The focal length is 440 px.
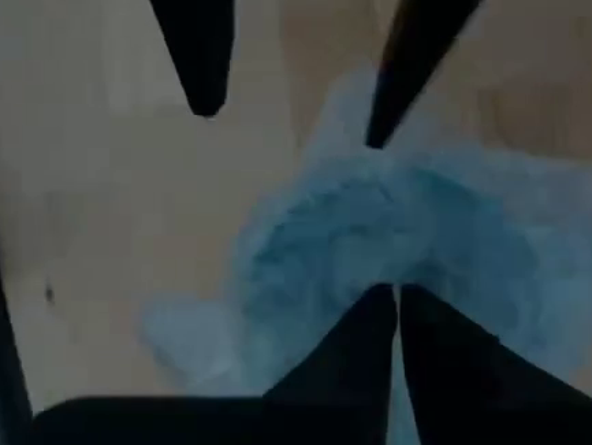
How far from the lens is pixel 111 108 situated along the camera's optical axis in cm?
22.7

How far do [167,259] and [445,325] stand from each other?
0.601 feet

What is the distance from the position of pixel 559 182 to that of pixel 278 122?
13.8cm

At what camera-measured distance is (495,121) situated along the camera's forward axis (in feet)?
0.658

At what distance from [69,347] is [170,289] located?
0.212 ft

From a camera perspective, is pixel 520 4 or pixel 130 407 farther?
pixel 520 4

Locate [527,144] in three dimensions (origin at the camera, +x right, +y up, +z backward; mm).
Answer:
(111, 37, -200)

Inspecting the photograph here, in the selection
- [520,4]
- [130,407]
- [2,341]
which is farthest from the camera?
[2,341]

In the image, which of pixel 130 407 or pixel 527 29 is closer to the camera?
pixel 130 407

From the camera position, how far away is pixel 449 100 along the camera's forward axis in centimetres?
20.3

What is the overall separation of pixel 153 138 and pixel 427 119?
0.133 metres

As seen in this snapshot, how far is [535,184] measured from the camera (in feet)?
0.635

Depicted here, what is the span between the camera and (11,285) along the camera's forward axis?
248 mm

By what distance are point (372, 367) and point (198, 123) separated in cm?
18.4

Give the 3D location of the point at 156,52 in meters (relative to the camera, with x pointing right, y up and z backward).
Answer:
(-0.066, 0.081, -0.220)

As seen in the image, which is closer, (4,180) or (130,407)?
(130,407)

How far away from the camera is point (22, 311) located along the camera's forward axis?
0.249 meters

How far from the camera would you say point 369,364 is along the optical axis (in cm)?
6.2

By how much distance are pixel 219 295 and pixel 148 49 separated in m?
0.124

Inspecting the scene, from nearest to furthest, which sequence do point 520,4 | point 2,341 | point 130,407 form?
point 130,407 → point 520,4 → point 2,341

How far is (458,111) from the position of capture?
20.3 centimetres

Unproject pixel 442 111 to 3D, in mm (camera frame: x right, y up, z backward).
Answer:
(70, 53, -204)

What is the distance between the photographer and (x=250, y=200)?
0.733ft
